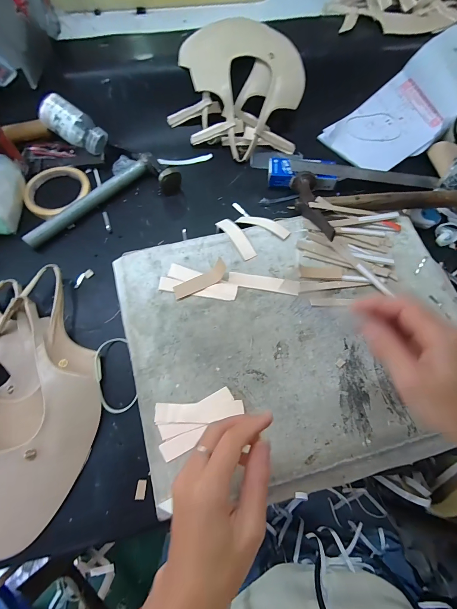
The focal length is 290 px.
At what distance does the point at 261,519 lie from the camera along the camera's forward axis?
196 millimetres

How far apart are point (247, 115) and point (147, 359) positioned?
0.427 m

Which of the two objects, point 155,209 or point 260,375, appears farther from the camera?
point 155,209

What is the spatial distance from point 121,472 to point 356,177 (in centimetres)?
51.6

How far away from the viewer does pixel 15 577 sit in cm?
74.0

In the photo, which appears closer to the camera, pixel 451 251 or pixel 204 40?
pixel 451 251

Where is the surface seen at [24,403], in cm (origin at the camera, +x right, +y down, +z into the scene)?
(-21.9, 10.6, 30.6)

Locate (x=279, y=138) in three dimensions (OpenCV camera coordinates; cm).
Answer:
(8.5, -27.5, 47.4)

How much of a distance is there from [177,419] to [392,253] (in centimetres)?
33.8

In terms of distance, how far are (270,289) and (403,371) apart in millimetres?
176

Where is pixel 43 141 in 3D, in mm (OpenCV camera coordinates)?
(-304, -268, 469)

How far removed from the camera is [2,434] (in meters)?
0.284

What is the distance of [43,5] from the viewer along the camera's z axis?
1.427 ft

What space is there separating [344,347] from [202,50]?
509mm

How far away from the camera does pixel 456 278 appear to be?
0.394 meters

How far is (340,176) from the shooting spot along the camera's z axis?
1.472 ft

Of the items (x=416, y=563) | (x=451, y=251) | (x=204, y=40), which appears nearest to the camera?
(x=451, y=251)

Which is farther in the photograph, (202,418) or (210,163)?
(210,163)

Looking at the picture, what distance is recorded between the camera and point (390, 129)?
1.662ft

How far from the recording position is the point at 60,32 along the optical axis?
493mm

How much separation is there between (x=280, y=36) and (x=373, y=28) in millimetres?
185

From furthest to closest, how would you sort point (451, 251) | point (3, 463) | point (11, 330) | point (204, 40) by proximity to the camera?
point (204, 40), point (451, 251), point (11, 330), point (3, 463)

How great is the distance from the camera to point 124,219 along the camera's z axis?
0.427 metres
